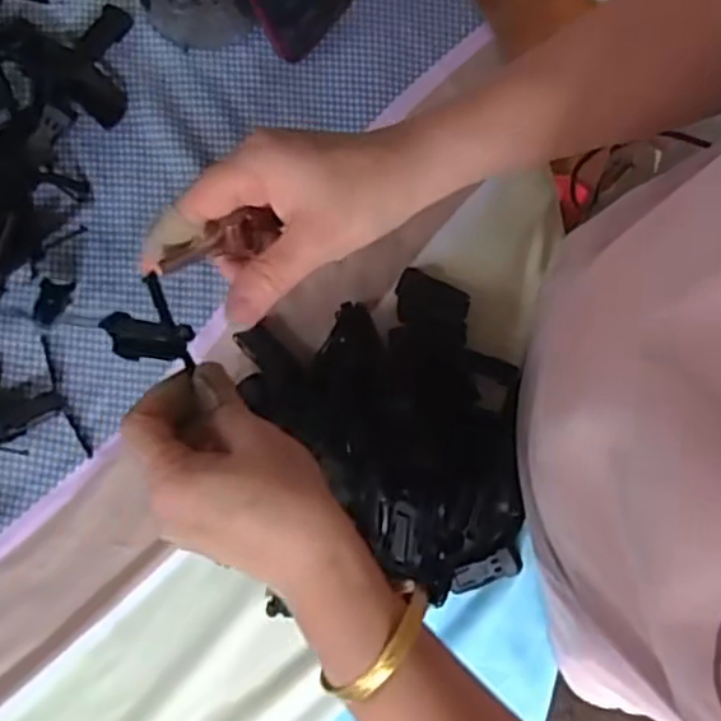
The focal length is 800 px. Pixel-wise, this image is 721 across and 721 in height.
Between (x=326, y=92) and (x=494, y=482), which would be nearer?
(x=494, y=482)

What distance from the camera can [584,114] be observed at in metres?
0.354

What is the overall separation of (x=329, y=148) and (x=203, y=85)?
0.856ft

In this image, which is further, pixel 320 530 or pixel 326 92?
pixel 326 92

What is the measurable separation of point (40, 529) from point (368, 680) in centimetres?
26.6

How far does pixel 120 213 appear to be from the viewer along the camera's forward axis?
21.22 inches

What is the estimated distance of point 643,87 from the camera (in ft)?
1.140

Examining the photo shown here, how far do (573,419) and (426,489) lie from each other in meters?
0.170

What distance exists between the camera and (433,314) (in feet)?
1.689

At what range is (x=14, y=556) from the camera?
51.3 cm

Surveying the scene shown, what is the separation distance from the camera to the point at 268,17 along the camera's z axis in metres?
0.503

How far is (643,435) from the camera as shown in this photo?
25.4cm

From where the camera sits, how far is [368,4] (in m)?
0.546

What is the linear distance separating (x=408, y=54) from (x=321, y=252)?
0.284m

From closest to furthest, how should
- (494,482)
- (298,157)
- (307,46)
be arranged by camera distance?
(298,157), (494,482), (307,46)

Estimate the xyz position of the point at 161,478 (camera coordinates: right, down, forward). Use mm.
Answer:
(-84, 47, 349)

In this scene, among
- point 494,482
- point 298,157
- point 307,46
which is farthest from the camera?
point 307,46

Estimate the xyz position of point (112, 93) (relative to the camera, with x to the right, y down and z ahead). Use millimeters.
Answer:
(-172, -186, 537)

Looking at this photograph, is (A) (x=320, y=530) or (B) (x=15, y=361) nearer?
(A) (x=320, y=530)

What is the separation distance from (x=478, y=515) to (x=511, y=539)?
24 millimetres

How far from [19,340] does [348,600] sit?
12.24 inches

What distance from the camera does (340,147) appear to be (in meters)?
0.333

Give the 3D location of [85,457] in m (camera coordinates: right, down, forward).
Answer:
(-0.174, 0.058, 0.523)
